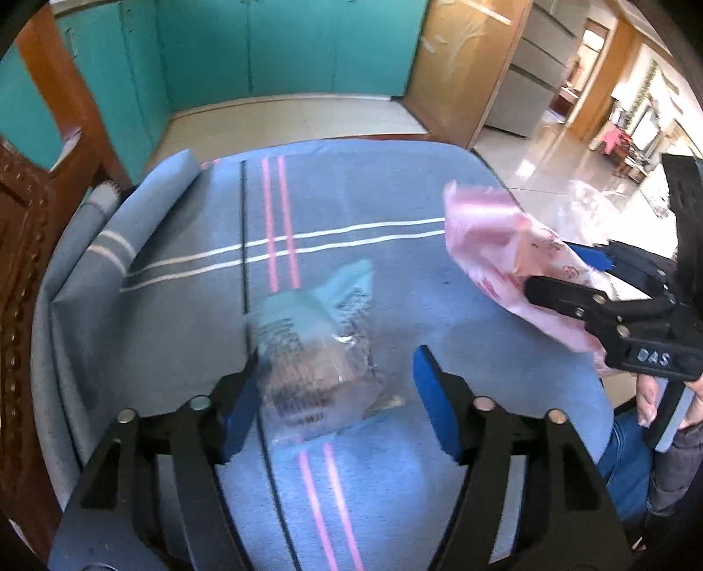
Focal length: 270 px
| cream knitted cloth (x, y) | Not in view. |
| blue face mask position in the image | Not in view. |
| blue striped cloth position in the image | [374, 202] |
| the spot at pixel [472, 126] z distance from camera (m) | 0.85 |
